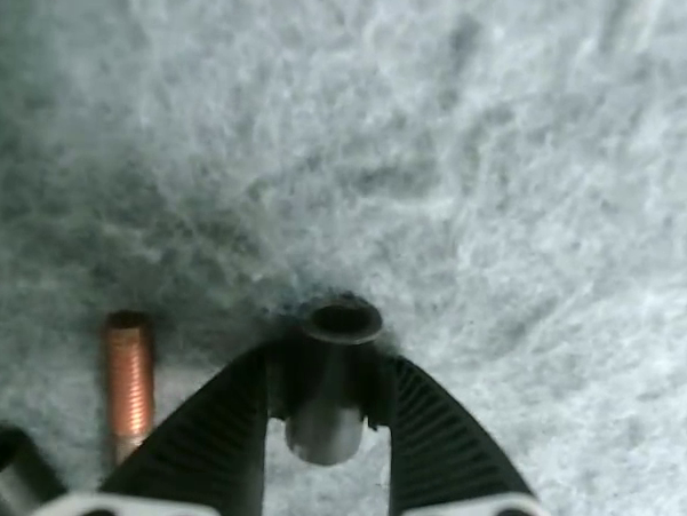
Of the point at (325, 475) and the point at (470, 211), the one nearer the lens is the point at (470, 211).
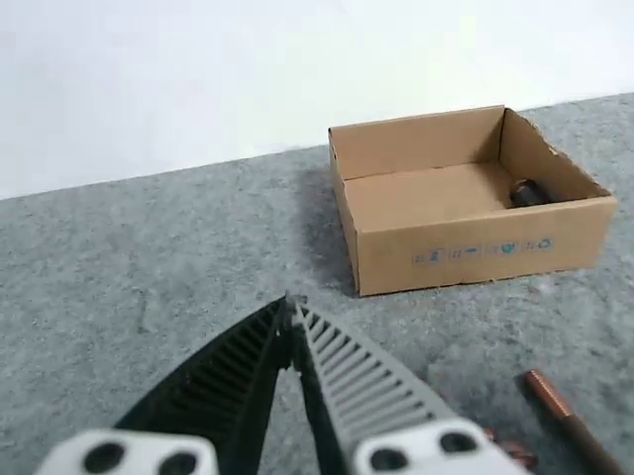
Of the point at (249, 428) and the point at (470, 165), the one nearer the lens is the point at (249, 428).
